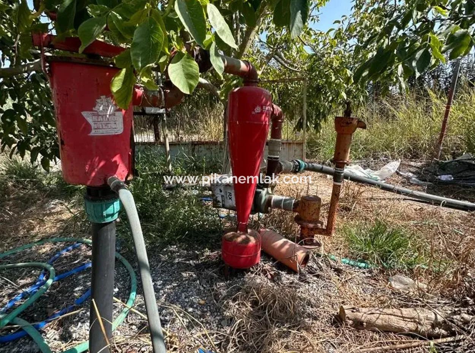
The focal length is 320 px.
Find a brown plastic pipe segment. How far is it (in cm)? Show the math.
Pixel: (284, 250)
Edges: (259, 232), (306, 264)
Size in pixels = √((306 − 259)² + (264 − 232)²) = 57 px
Real size ≈ 36.8 cm
Depth = focal length × real size / size in pixels = 320 × 36.8 / 57 = 206.6 cm
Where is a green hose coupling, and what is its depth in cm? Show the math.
Pixel: (102, 205)
Edges: (87, 187), (113, 220)
Size in pixels = √((113 − 87)² + (220 − 187)²) = 42 px
Real size ≈ 16.9 cm
Depth = focal length × real size / size in pixels = 320 × 16.9 / 42 = 128.8 cm
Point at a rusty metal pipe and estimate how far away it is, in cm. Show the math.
Pixel: (340, 163)
Edges: (328, 235), (349, 117)
Size in pixels = √((349 − 328)² + (235 − 117)²) = 120 px
Real size ≈ 80.4 cm
Depth = focal length × real size / size in pixels = 320 × 80.4 / 120 = 214.4 cm
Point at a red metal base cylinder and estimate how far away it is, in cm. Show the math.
Pixel: (241, 249)
Edges: (221, 254), (260, 244)
Size in pixels = √((260 − 221)² + (254 − 244)²) = 40 px
Real size ≈ 23.4 cm
Depth = focal length × real size / size in pixels = 320 × 23.4 / 40 = 187.2 cm
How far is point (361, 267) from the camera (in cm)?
221.7
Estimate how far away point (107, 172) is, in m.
1.273
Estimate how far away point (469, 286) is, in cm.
185.6
